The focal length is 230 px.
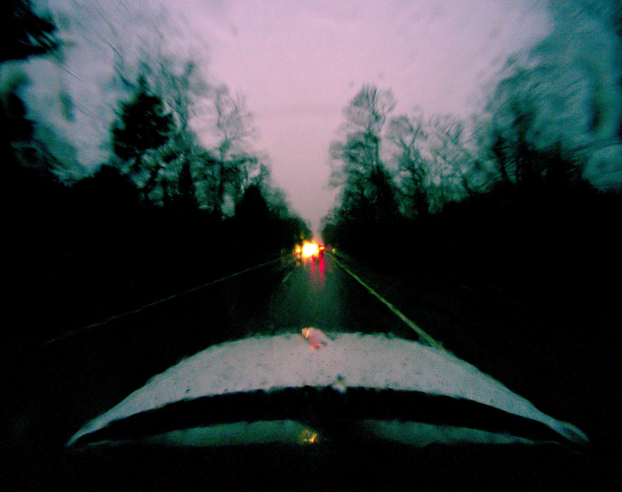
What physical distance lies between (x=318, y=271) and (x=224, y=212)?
14.0 meters

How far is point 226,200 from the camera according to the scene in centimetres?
2964

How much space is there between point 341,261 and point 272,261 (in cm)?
741

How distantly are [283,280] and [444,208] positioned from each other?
12.7m

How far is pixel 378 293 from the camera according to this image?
7309 mm

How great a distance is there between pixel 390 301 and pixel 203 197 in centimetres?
2762

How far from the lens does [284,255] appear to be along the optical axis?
37.9m

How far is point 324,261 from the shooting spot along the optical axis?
98.6ft

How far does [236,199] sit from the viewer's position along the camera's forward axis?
97.0 feet

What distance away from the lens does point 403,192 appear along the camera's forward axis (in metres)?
24.9

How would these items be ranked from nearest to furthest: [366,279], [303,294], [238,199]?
1. [303,294]
2. [366,279]
3. [238,199]

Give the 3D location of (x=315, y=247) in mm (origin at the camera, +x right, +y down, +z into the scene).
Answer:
(-21, 342, 30104)

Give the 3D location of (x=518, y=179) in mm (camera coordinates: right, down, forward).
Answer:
(10613, -3361, 12182)

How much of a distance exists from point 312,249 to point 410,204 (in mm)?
12774

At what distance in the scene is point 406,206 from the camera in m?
22.8

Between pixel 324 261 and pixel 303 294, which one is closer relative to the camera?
pixel 303 294

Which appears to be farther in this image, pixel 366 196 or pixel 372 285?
pixel 366 196

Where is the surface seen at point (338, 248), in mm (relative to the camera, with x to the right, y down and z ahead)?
(3770, 636, 37555)

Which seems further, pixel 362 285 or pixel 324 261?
pixel 324 261

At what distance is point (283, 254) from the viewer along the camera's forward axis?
124 feet

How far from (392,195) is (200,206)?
20505mm

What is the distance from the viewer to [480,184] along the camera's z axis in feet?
48.1

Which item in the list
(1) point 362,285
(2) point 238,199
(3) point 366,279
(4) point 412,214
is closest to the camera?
(1) point 362,285
